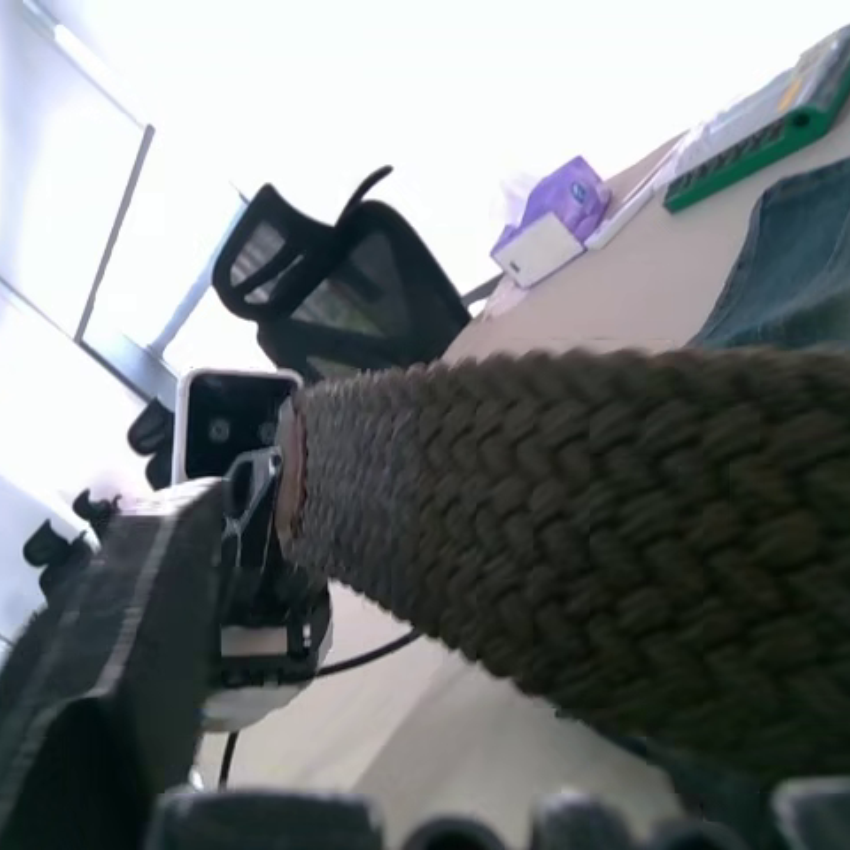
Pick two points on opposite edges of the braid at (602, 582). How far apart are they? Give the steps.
Physical size: about 3.8 cm
Endpoints: (602, 355), (602, 730)
Size in pixels = 730 - 355 = 375 px
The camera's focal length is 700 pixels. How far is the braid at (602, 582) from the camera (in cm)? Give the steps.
Depth = focal length * physical size / size in pixels = 700 * 3.8 / 375 = 7.1 cm
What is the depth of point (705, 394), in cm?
6.6
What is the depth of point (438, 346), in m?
1.137
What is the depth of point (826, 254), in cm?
36.1
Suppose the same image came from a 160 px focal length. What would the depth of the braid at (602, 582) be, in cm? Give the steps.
Depth = focal length * physical size / size in pixels = 160 * 3.8 / 375 = 1.6 cm
